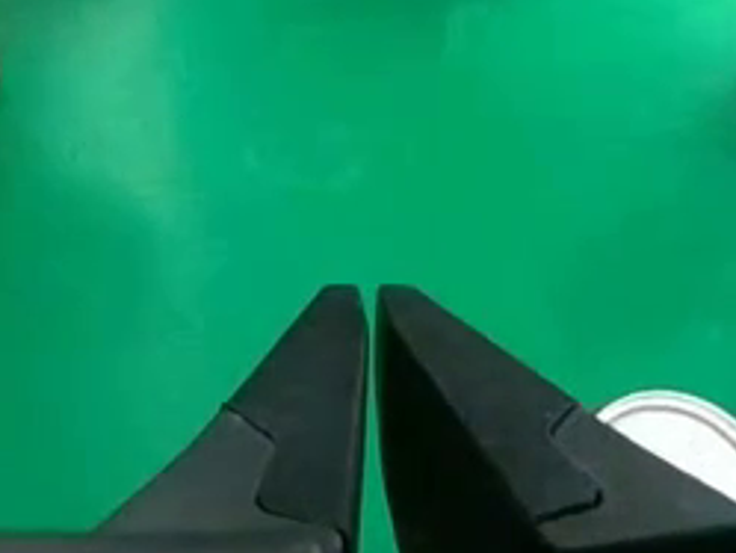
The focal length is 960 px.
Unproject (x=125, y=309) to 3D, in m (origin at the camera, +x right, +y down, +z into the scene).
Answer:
(-0.111, 0.014, 0.436)

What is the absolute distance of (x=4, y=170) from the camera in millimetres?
474

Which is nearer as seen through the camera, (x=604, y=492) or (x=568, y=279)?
(x=604, y=492)

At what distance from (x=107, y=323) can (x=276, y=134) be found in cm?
13.1

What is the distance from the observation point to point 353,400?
0.077 meters

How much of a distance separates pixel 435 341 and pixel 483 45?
1.494ft

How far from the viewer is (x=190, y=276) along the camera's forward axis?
445mm

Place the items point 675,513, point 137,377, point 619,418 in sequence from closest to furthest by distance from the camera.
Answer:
point 675,513 < point 619,418 < point 137,377

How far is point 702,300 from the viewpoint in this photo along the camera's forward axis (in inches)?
17.42

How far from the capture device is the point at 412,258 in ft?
1.484

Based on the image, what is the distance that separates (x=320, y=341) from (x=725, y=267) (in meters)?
0.400

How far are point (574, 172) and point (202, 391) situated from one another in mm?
209

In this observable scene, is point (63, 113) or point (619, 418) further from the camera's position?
point (63, 113)

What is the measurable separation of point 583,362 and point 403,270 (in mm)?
88

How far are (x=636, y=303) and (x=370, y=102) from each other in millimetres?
167

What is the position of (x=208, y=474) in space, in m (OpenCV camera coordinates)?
(-0.011, 0.013, 0.065)

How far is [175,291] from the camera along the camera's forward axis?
441 millimetres

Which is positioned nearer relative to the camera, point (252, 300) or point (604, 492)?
point (604, 492)

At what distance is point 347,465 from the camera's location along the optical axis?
67 mm

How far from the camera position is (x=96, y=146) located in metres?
0.483

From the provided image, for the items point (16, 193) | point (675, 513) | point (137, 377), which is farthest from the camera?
point (16, 193)

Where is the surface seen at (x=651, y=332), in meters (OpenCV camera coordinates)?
(0.123, 0.023, 0.435)

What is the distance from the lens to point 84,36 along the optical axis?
1.715ft
